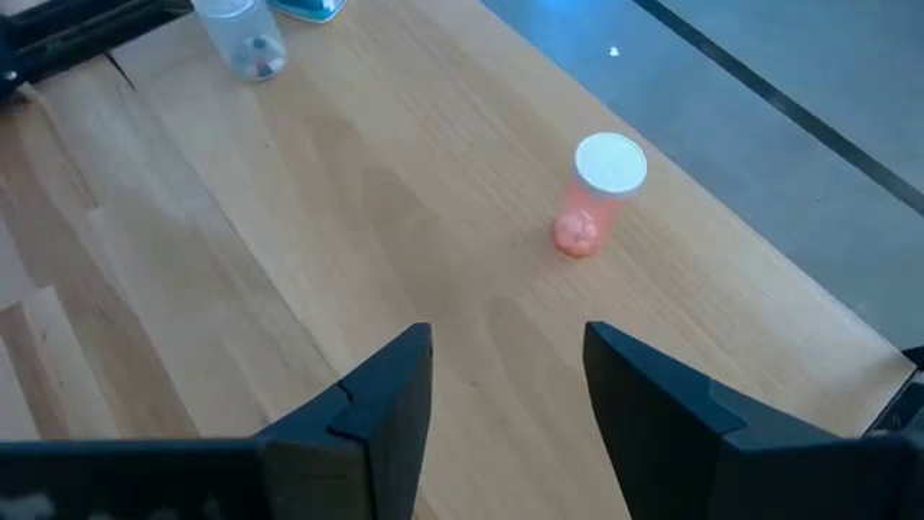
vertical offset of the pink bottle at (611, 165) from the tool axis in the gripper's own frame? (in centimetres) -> Up 2.9 cm
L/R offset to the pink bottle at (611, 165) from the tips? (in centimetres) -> Right 4.0 cm
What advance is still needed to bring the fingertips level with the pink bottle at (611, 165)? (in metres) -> 0.075 m
